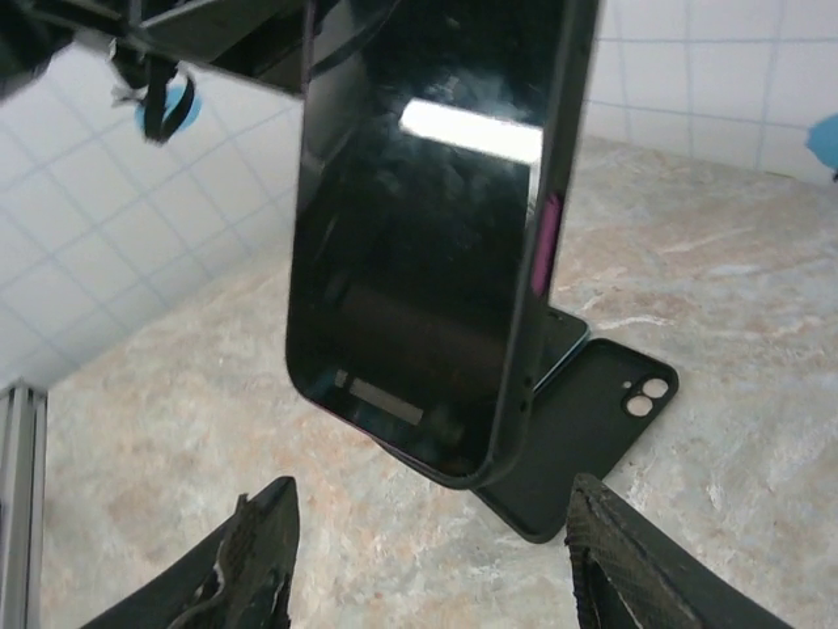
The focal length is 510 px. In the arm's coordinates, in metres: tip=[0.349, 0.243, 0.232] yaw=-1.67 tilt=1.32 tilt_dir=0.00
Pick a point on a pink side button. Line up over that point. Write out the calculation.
Pink side button: at (541, 249)
Where the gripper would land: below the picture
Gap right in the picture ~ 0.030 m
Gap up in the picture ~ 0.028 m
Picture right, in the arm's axes = (cos(yaw), sin(yaw)) = (cos(-1.67), sin(-1.67)) = (-0.099, -0.995)
Picture up, in the arm's axes = (-sin(yaw), cos(yaw)) = (0.995, -0.099)
Move = gap right * picture right + gap up * picture up = 0.030 * (-0.099, -0.995) + 0.028 * (0.995, -0.099) = (0.025, -0.033) m
Target = tip + move = (0.349, 0.243) + (0.025, -0.033) = (0.374, 0.210) m
Distance to move = sqrt(0.025**2 + (-0.033)**2) = 0.041 m
Already lined up (within 0.02 m)? 0.041 >= 0.02, so no
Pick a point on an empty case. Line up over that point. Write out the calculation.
Empty case: at (596, 431)
Where the gripper would land: below the picture
Gap right in the picture ~ 0.034 m
Gap up in the picture ~ 0.155 m
Picture right, in the arm's axes = (cos(yaw), sin(yaw)) = (cos(-1.67), sin(-1.67)) = (-0.099, -0.995)
Picture up, in the arm's axes = (-sin(yaw), cos(yaw)) = (0.995, -0.099)
Move = gap right * picture right + gap up * picture up = 0.034 * (-0.099, -0.995) + 0.155 * (0.995, -0.099) = (0.151, -0.049) m
Target = tip + move = (0.349, 0.243) + (0.151, -0.049) = (0.500, 0.194) m
Distance to move = sqrt(0.151**2 + (-0.049)**2) = 0.159 m
Already lined up (within 0.02 m)? 0.159 >= 0.02, so no
